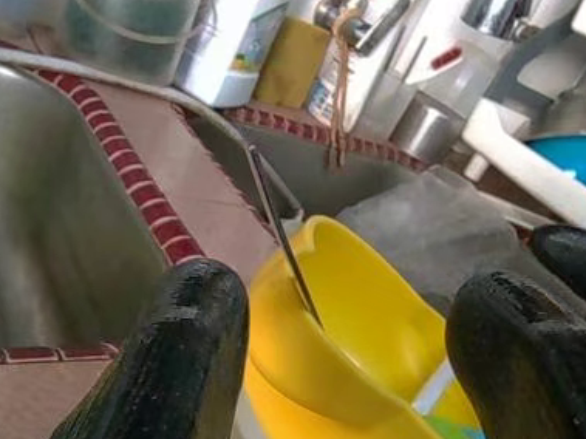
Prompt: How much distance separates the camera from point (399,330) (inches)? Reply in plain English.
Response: The z-distance from the camera to point (399,330) is 10.2 in.

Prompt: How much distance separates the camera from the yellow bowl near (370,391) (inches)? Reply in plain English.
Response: The z-distance from the camera to the yellow bowl near (370,391) is 6.0 in.

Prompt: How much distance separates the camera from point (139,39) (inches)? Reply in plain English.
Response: The z-distance from the camera to point (139,39) is 18.9 in.

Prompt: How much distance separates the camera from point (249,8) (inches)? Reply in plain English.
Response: The z-distance from the camera to point (249,8) is 21.4 in.

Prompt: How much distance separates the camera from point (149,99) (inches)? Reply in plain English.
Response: The z-distance from the camera to point (149,99) is 20.5 in.

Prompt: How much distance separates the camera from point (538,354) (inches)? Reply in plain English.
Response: The z-distance from the camera to point (538,354) is 2.9 in.

